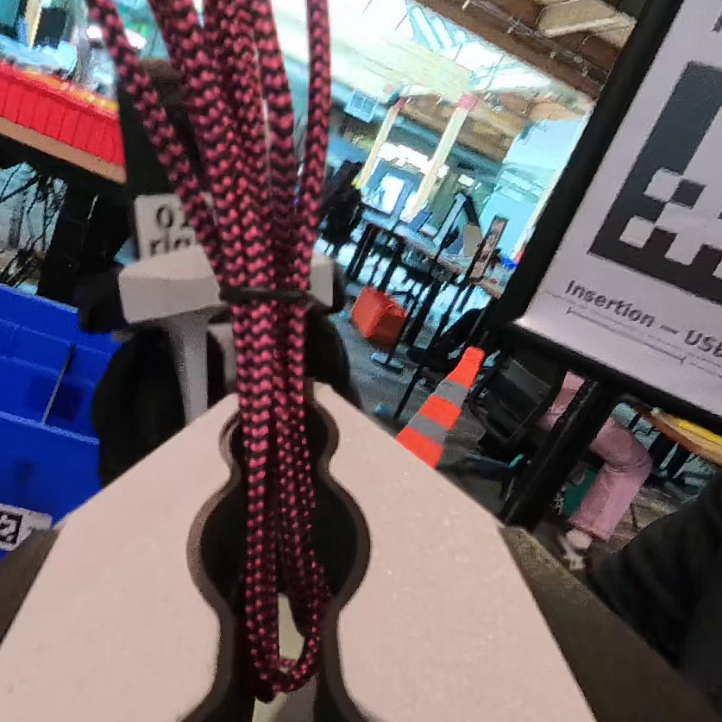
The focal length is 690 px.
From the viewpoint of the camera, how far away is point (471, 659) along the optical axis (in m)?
0.07

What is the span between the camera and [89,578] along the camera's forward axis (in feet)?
0.26

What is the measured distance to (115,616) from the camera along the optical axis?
0.07m

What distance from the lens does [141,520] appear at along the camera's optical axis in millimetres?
91

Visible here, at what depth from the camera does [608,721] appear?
0.221 feet

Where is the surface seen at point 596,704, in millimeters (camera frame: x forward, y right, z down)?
(69, 24, 36)

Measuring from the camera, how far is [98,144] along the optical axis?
1.73 m

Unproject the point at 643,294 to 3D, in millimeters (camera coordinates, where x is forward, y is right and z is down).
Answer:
(618, 227, -45)

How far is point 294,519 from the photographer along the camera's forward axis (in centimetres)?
12.5

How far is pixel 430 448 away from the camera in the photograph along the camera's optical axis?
6.341 ft

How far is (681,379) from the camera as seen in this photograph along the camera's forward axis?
0.61 m
